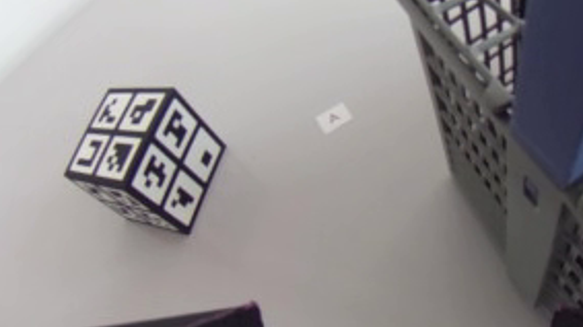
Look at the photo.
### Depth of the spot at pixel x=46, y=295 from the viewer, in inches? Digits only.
12

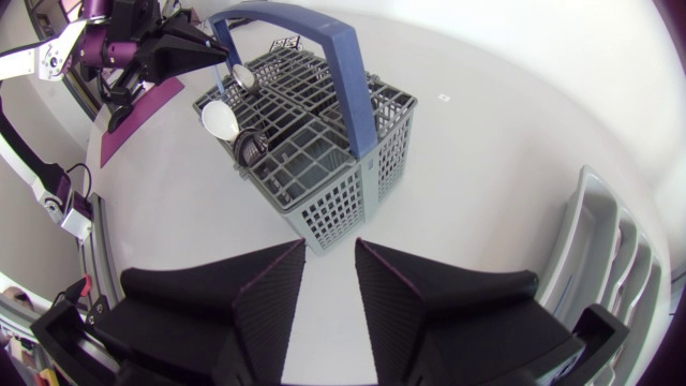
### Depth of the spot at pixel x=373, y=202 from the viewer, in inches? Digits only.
9

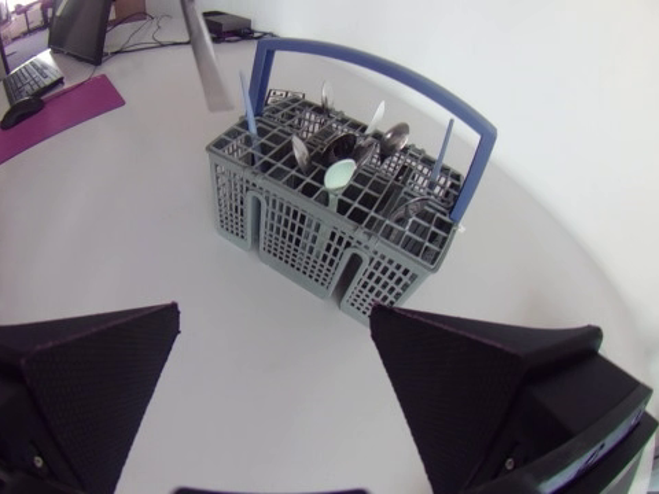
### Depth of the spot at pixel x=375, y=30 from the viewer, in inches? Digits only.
24

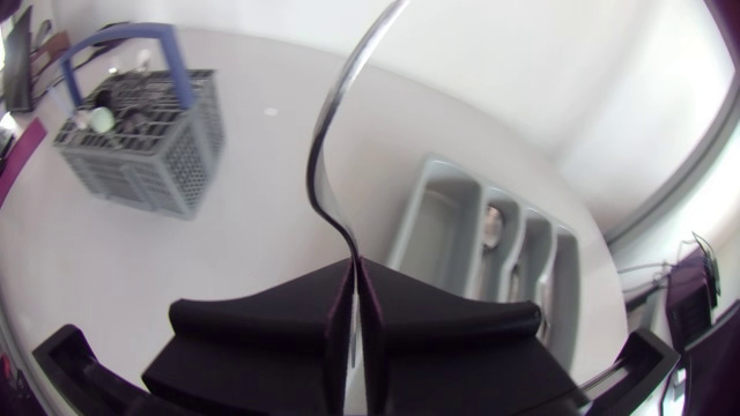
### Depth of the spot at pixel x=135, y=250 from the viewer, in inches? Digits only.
9

